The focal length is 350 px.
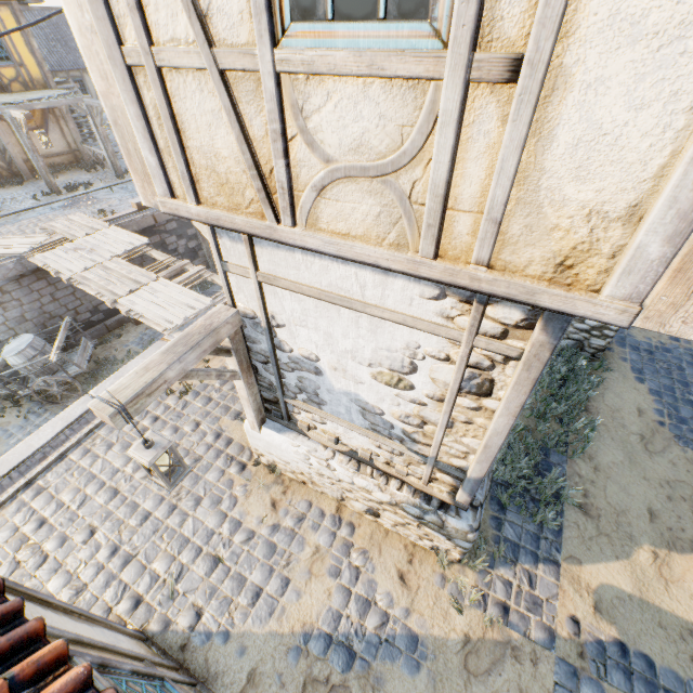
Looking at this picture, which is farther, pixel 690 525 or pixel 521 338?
pixel 690 525

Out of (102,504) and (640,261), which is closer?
(640,261)

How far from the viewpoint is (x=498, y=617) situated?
4.10 meters

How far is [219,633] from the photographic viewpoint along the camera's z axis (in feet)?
13.2

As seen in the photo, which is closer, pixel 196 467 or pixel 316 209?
pixel 316 209

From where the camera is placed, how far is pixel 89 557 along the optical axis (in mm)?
4625

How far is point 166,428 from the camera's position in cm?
609

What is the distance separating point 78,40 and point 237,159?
1339 millimetres

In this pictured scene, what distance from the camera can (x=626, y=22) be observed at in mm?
1212

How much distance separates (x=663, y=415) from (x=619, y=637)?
13.0 feet

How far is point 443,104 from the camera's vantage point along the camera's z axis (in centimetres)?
157

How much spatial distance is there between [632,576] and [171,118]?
6.87 metres

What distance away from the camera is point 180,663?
12.6 ft

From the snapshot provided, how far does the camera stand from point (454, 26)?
4.58ft

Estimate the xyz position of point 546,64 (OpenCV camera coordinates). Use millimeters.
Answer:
(773, -1092, 1341)

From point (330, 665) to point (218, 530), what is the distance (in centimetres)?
215

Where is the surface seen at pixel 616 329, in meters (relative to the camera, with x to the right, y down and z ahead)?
(5.19, -0.32, 6.66)

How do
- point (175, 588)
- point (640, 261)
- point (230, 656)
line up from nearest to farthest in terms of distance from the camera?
1. point (640, 261)
2. point (230, 656)
3. point (175, 588)

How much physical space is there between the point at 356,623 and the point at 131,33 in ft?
18.8

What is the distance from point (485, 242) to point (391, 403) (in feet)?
6.64

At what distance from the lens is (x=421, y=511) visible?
13.5ft

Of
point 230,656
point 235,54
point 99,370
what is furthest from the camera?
point 99,370

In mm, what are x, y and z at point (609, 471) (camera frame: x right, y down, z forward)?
(4109, 1957, 5422)
